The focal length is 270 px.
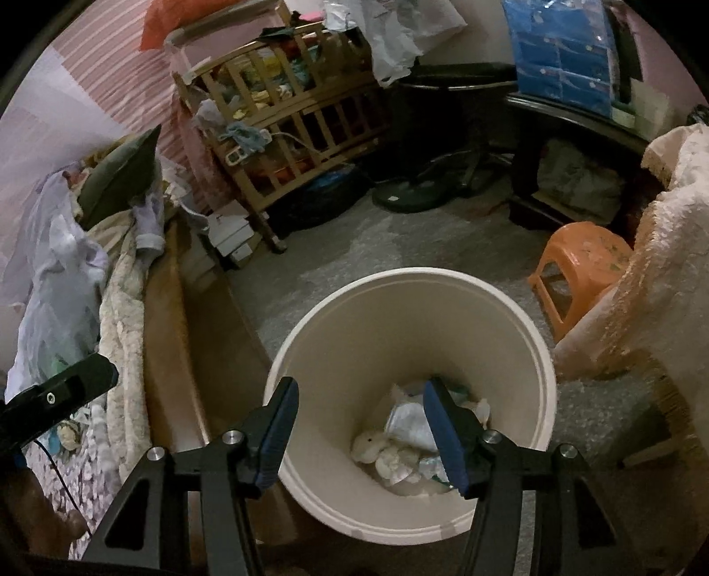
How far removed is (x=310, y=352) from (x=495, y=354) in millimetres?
213

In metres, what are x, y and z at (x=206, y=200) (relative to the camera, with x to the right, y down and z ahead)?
(-0.817, -0.620, 1.238)

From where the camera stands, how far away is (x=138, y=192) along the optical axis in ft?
1.177

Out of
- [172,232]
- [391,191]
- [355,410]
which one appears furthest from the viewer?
[391,191]

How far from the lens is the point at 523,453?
6.7cm

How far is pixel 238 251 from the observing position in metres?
1.045

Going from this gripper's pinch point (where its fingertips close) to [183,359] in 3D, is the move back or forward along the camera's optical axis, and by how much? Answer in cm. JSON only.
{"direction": "forward", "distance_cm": 8.2}

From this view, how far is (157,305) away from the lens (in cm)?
29.4

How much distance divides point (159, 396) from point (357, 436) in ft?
0.957

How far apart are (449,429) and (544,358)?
0.166 meters

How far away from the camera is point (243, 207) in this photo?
1.051 meters

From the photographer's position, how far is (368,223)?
1.004 meters

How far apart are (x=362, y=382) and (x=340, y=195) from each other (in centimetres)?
87.4

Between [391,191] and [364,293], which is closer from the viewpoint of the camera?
[364,293]

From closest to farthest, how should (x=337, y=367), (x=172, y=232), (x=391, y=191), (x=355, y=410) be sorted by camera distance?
(x=337, y=367) → (x=355, y=410) → (x=172, y=232) → (x=391, y=191)

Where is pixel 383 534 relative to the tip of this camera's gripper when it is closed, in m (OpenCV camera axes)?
(0.018, 0.121, 0.019)

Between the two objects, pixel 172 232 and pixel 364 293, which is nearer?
pixel 364 293

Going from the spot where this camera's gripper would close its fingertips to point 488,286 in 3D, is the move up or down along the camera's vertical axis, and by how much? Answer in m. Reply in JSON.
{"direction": "up", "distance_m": 0.064}

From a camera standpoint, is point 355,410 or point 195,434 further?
point 355,410

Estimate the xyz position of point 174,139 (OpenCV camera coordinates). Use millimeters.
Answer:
(-969, -932, 990)

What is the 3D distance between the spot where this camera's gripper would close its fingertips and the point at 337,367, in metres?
0.213

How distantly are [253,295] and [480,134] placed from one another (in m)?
1.111

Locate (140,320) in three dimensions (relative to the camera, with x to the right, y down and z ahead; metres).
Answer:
(-0.287, 0.008, 0.280)

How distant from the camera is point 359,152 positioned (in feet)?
3.248

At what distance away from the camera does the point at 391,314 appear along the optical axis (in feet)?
1.086

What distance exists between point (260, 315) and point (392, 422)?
0.662 meters

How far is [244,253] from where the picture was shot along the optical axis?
106.6cm
